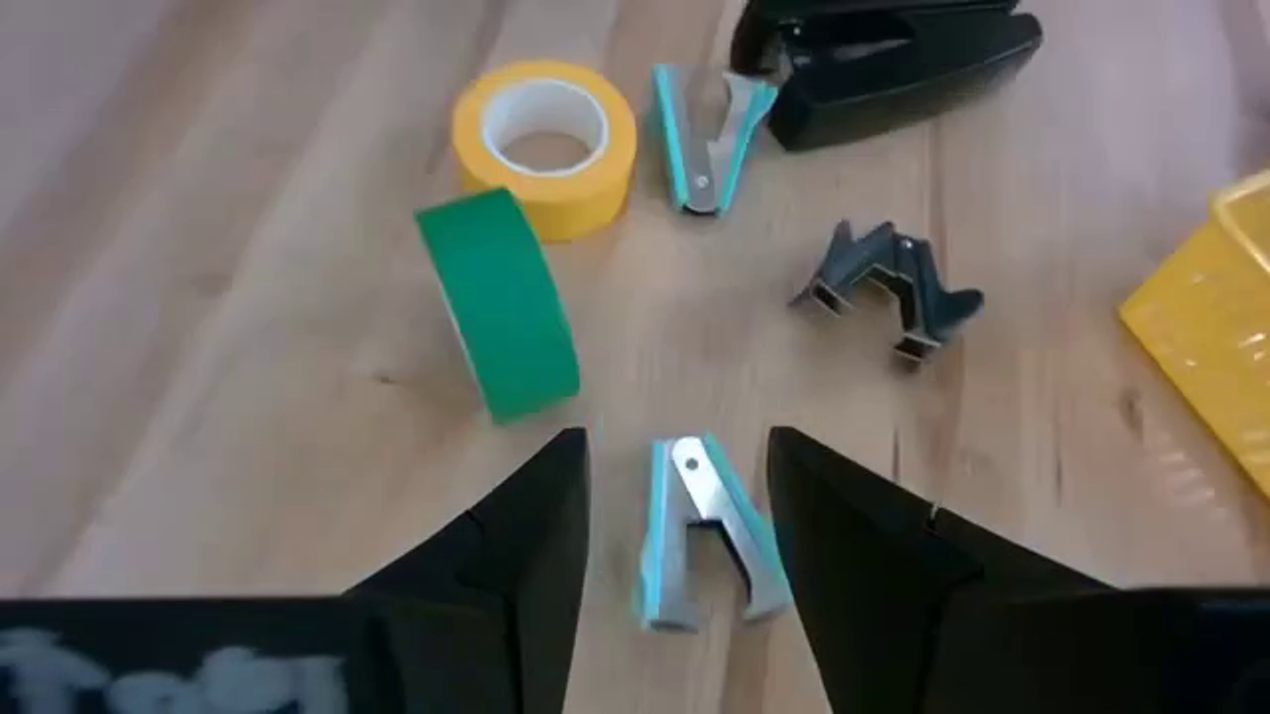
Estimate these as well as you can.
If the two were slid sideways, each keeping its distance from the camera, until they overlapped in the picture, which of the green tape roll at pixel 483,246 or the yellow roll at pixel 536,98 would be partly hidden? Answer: the yellow roll
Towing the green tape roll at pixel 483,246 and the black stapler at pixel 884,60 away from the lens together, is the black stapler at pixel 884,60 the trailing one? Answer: no
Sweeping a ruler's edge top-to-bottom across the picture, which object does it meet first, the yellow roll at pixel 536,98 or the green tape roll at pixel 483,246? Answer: the yellow roll
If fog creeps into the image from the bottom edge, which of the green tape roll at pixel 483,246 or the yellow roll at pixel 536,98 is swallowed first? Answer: the green tape roll
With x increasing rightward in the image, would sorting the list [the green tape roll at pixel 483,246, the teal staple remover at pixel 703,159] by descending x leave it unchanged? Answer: no
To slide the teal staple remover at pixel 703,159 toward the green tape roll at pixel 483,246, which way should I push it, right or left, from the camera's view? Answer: left
